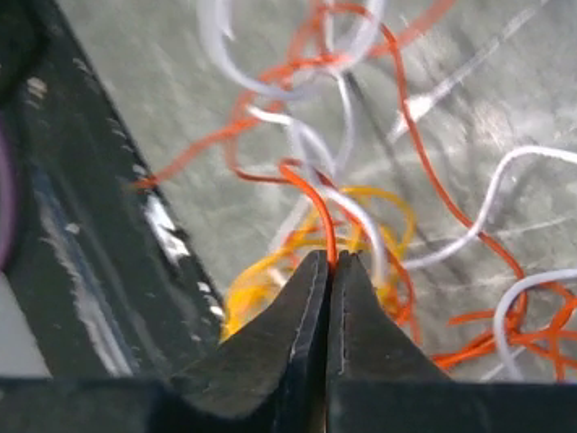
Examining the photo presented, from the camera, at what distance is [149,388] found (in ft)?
0.12

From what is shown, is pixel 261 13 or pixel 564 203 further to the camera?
pixel 261 13

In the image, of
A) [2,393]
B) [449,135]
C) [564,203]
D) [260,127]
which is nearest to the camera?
[2,393]

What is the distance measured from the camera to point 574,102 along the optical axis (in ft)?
0.58

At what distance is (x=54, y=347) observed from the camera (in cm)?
33.5

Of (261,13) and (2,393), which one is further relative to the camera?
(261,13)

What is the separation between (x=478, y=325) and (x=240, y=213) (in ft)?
0.35

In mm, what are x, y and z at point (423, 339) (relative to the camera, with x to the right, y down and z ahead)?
(46, 42, 214)

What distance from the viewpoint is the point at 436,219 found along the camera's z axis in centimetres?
20.7

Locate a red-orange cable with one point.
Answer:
[315,198]

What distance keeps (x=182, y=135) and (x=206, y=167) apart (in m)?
0.02

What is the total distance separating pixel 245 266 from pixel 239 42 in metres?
0.09

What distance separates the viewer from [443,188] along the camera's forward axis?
205 mm

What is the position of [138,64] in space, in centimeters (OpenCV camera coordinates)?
(-6.6, -6.8, 28.9)

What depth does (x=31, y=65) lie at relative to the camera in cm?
33.1

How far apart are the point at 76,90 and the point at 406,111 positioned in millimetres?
176

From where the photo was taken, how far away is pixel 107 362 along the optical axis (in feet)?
1.02

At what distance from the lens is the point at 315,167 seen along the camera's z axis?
0.761 ft
